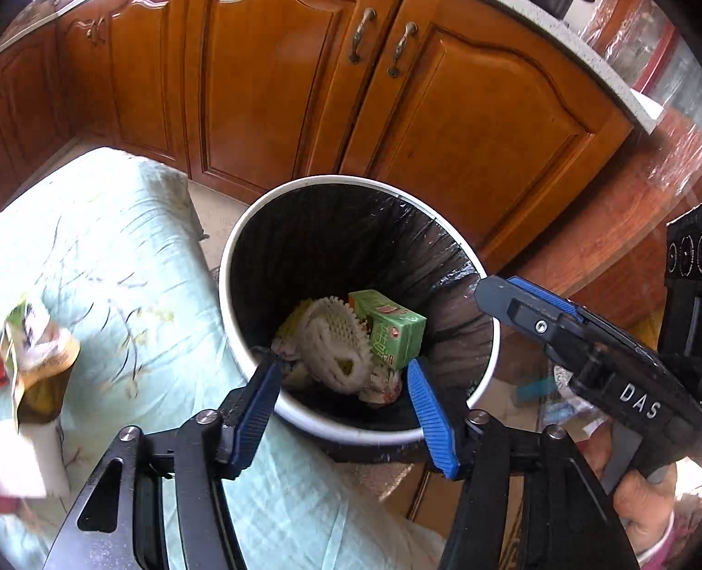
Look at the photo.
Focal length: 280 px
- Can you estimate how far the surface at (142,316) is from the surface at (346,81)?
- 49.8 centimetres
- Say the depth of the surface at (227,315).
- 13.7 centimetres
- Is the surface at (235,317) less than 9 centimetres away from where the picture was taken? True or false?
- False
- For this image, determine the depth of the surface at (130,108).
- 56.9 centimetres
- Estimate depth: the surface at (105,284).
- 15.0 centimetres
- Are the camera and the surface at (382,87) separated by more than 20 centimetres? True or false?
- True
